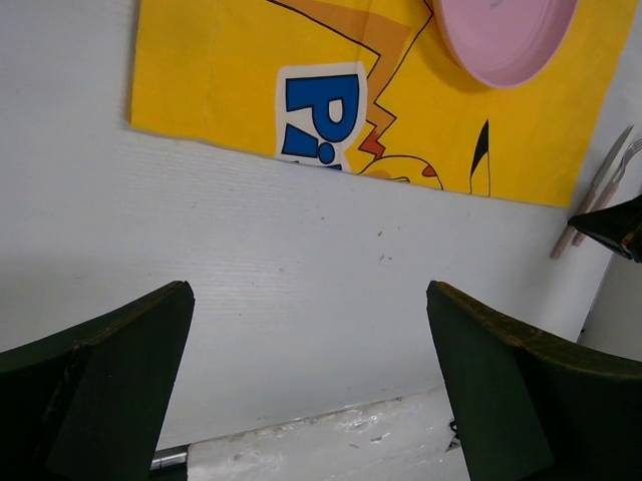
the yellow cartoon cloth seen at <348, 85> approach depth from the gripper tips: 213 mm
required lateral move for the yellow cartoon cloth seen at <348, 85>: Right
